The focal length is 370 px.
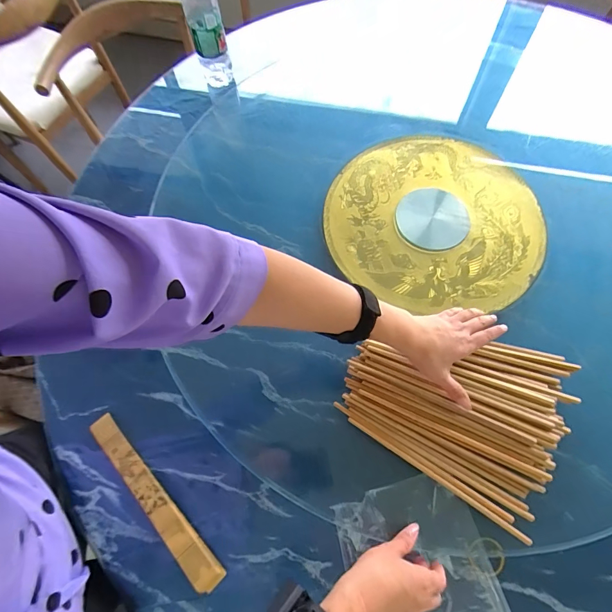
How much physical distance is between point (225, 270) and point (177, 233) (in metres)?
0.046

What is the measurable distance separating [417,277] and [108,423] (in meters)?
0.516

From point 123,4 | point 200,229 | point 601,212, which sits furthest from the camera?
point 123,4

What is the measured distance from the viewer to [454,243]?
62.8cm

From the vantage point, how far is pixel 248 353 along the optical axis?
634 millimetres

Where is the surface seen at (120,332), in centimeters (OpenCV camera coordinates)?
(-11.5, 1.6, 23.3)

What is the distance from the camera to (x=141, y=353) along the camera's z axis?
58.9 cm

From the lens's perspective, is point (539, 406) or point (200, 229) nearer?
point (200, 229)

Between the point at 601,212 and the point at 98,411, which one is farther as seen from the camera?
the point at 601,212

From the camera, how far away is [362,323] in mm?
388

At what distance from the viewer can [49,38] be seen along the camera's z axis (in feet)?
4.158

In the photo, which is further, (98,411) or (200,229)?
(98,411)

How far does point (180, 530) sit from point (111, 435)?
0.163 metres

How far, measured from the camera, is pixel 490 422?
48.2 centimetres

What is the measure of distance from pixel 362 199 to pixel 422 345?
1.046 feet

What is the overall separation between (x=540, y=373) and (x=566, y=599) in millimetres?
273

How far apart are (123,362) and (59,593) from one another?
30.2 cm

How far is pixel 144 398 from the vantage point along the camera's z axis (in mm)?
567

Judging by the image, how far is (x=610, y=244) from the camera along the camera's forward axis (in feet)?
2.040

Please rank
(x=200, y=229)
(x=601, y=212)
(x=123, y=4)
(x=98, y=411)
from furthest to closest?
(x=123, y=4), (x=601, y=212), (x=98, y=411), (x=200, y=229)

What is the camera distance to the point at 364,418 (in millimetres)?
509

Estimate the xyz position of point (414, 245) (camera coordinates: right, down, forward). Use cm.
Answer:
(18.1, -10.0, 62.3)

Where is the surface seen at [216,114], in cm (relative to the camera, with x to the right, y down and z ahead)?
(-17.9, -38.4, 75.3)
